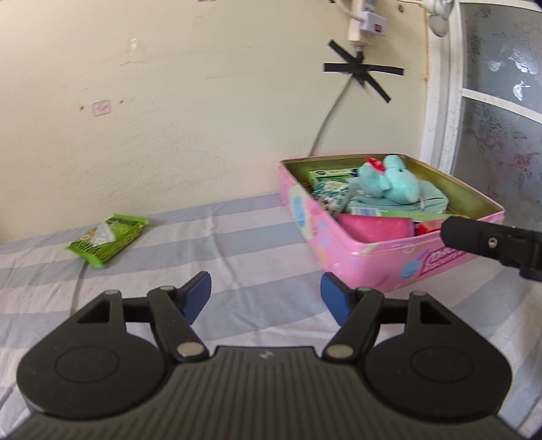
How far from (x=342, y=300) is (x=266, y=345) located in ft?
0.417

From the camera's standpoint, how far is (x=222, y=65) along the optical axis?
14.61 inches

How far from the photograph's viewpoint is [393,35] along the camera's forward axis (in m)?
0.417

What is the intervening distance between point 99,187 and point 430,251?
52.4 centimetres

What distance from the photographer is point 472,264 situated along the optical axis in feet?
0.868

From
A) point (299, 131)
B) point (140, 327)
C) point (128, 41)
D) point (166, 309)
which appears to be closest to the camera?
point (166, 309)

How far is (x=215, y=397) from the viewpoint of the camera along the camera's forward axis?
0.043m

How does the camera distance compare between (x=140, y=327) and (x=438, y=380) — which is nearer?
(x=438, y=380)

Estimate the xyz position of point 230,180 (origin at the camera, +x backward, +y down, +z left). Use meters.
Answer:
(-0.479, -0.072, 0.066)

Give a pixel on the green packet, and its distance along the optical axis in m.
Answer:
[108,242], 0.320 m

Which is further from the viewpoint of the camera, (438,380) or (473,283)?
(473,283)

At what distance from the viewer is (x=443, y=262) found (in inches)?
9.90

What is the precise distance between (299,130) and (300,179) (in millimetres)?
97

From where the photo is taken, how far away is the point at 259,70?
39.4cm

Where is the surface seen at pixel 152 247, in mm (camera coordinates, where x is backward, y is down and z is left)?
(-346, 43, 165)

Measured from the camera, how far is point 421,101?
1.721 feet

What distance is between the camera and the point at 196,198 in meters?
0.475

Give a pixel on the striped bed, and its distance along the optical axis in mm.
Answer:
[237,244], 350 mm

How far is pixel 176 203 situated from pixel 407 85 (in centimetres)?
60.3
